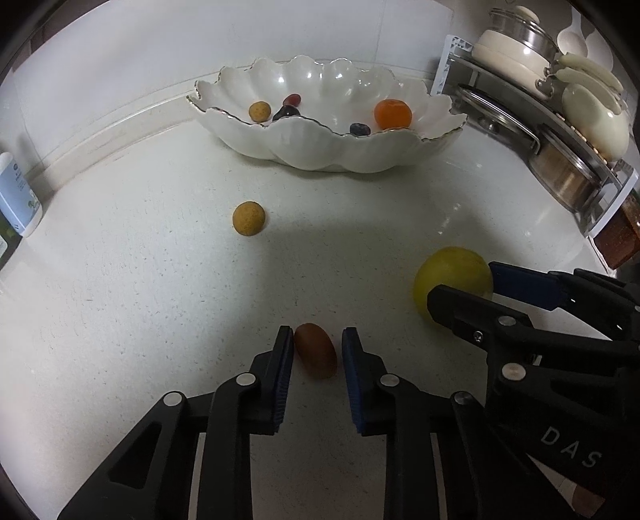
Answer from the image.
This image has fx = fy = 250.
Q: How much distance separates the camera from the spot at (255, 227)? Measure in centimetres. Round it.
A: 15 cm
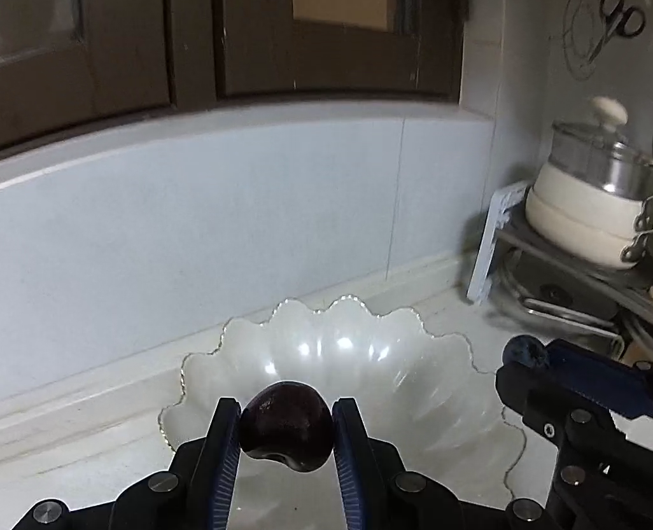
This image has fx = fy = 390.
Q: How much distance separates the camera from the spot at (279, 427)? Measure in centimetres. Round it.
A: 11 cm
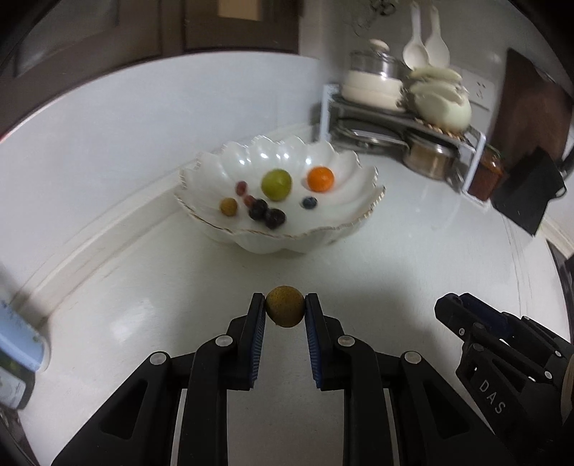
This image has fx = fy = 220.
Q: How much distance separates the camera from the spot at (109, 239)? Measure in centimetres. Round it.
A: 25 cm
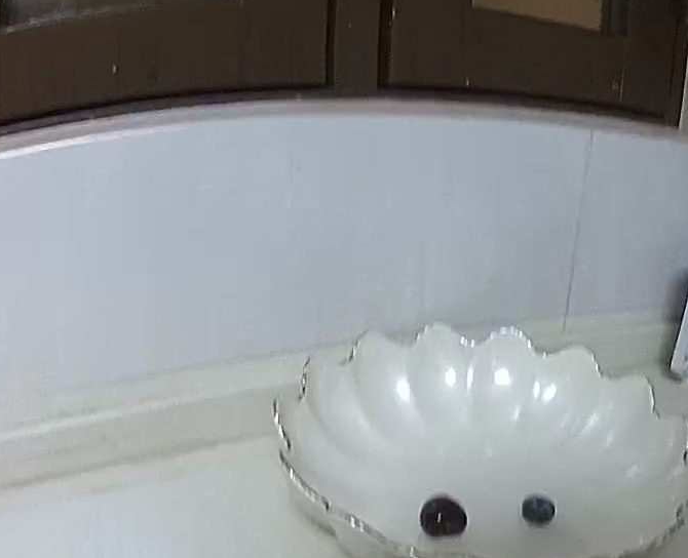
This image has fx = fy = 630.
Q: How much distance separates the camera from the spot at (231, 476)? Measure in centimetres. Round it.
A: 44 cm
